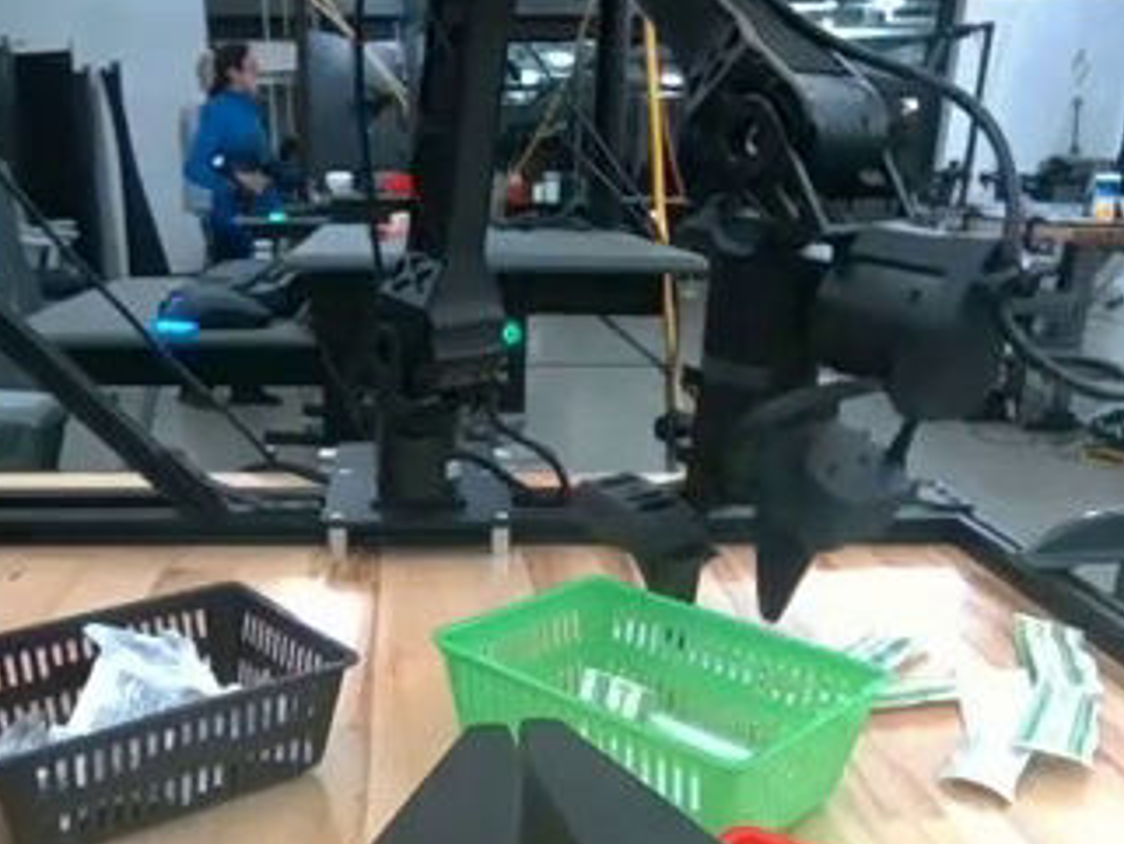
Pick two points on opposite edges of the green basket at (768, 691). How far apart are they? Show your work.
Physical size ≈ 16.7 cm
Edge pixels: (452, 627), (844, 766)
Size in pixels = √((844 − 452)² + (766 − 627)²) = 416 px
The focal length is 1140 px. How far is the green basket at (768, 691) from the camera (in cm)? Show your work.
Distance from the camera = focal length × physical size ÷ size in pixels = 1140 × 16.7 ÷ 416 = 45.8 cm
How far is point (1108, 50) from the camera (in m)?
3.57
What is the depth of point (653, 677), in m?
0.52
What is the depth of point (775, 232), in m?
0.49
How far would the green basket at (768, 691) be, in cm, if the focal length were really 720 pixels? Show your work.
Distance from the camera = focal length × physical size ÷ size in pixels = 720 × 16.7 ÷ 416 = 28.9 cm
